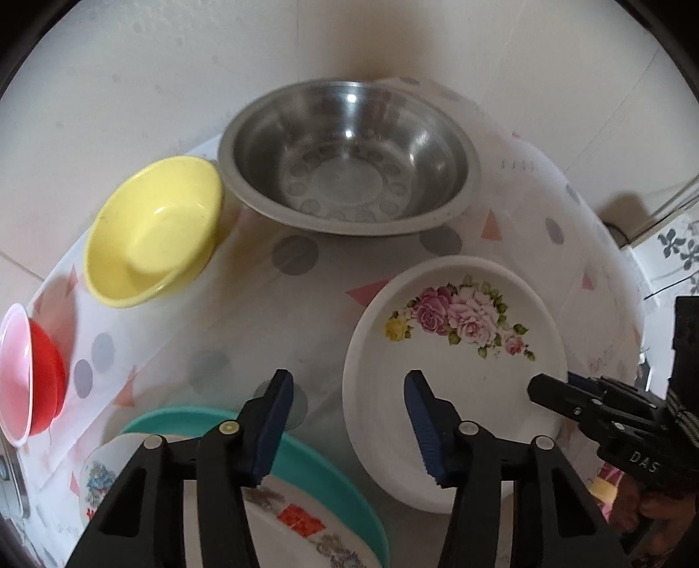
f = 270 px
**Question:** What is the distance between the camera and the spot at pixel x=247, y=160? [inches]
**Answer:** 5.5 in.

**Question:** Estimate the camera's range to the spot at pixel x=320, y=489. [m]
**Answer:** 0.113 m.

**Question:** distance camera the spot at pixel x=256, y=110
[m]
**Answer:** 0.142 m.

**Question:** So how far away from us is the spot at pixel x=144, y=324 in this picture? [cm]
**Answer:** 13.8 cm.

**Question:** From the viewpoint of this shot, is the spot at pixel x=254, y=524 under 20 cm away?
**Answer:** Yes.

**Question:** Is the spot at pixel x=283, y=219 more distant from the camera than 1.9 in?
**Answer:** Yes.

